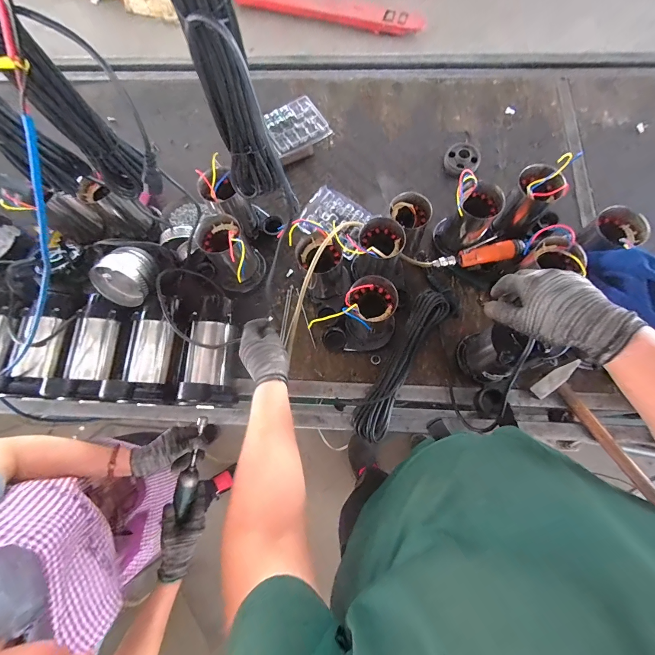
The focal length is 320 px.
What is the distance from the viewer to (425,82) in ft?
3.102

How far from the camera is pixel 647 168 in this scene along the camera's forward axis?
89.8 centimetres

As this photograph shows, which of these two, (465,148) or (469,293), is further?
(465,148)

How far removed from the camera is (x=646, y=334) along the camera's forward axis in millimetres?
331

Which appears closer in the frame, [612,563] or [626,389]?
[612,563]

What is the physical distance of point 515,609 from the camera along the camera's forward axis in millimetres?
192

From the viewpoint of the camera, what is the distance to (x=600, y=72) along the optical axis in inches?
37.76

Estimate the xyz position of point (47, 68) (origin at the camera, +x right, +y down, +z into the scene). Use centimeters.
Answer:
(-29.5, -27.4, 34.5)

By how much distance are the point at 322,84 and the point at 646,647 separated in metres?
1.213

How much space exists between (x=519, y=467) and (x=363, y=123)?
953mm

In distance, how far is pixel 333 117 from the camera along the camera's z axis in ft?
3.042

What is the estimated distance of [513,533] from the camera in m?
0.253

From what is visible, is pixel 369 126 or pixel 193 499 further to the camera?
pixel 369 126

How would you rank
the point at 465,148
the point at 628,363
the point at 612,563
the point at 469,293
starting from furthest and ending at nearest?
the point at 465,148, the point at 469,293, the point at 628,363, the point at 612,563

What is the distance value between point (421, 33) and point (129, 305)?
8.305 feet

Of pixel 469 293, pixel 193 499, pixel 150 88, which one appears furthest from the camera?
pixel 150 88

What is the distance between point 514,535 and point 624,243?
2.043 ft

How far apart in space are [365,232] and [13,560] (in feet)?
2.397

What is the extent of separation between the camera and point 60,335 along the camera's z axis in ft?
2.364

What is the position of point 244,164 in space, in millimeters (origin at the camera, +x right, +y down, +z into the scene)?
(-113, -225, 444)

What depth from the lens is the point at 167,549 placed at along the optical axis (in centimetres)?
61.4

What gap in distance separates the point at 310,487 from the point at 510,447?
1.097m

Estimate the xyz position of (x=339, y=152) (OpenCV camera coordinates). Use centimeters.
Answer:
(3.7, -49.5, 89.9)
